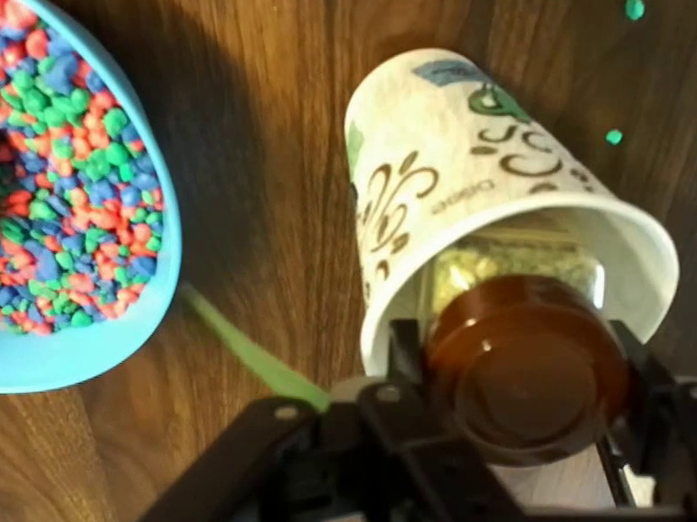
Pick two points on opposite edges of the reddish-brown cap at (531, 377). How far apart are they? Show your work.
Real size ≈ 4.3 cm
Endpoints: (453, 299), (595, 440)
Size in pixels = sqrt((595 - 453)^2 + (440 - 299)^2) = 200 px
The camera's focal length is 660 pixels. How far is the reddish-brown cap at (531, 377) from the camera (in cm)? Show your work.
Distance = focal length * real size / size in pixels = 660 * 4.3 / 200 = 14.2 cm
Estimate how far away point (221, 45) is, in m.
0.254
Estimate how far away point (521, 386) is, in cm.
13.9
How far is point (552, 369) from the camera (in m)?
0.137
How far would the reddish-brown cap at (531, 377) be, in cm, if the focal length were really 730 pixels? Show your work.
Distance = focal length * real size / size in pixels = 730 * 4.3 / 200 = 15.7 cm
